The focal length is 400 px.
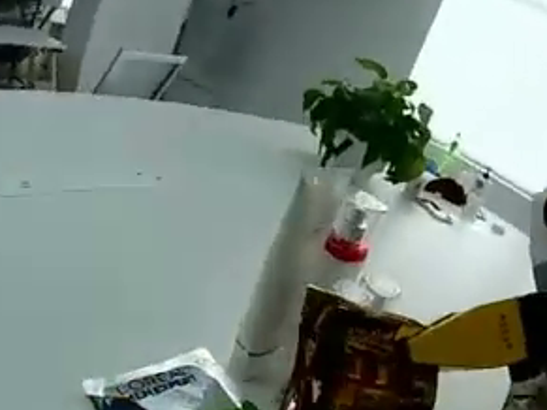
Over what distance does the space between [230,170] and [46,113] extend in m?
0.45

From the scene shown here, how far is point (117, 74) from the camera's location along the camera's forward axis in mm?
1163

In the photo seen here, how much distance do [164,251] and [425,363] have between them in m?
0.38

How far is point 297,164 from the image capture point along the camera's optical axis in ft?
3.52

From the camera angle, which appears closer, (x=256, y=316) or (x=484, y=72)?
(x=256, y=316)

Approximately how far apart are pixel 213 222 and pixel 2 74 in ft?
11.26

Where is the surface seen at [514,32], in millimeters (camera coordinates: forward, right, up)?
(2047, 1495, 1163)

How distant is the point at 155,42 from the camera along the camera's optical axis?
2830 mm

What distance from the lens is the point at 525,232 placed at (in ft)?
6.70

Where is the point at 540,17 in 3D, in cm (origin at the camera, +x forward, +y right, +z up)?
(192.2, 164.7, 127.0)

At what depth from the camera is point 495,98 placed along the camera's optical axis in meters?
2.17

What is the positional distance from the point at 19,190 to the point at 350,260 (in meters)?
0.44

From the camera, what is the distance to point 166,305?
1.221ft

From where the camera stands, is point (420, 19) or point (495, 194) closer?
point (495, 194)

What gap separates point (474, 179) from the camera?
62.38 inches

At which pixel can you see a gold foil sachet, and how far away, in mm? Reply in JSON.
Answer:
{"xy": [354, 384], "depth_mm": 128}

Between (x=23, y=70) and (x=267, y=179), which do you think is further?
(x=23, y=70)

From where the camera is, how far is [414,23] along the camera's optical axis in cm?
241.9

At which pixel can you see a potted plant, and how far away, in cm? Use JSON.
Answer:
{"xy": [375, 121], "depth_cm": 96.5}
